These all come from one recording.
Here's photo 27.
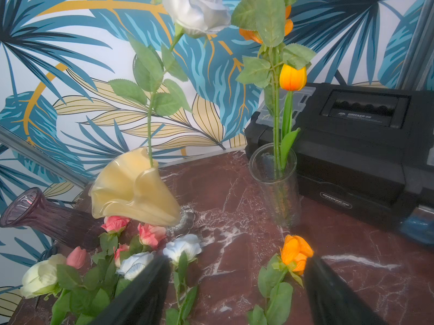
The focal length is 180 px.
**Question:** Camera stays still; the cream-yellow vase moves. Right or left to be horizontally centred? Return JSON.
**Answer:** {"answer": "right"}

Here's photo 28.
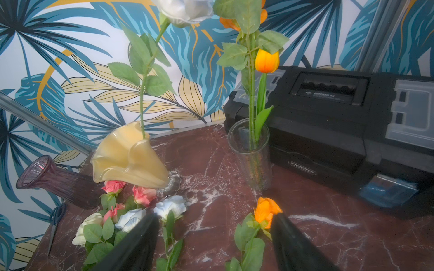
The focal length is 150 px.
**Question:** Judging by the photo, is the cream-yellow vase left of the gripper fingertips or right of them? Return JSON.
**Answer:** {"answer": "left"}

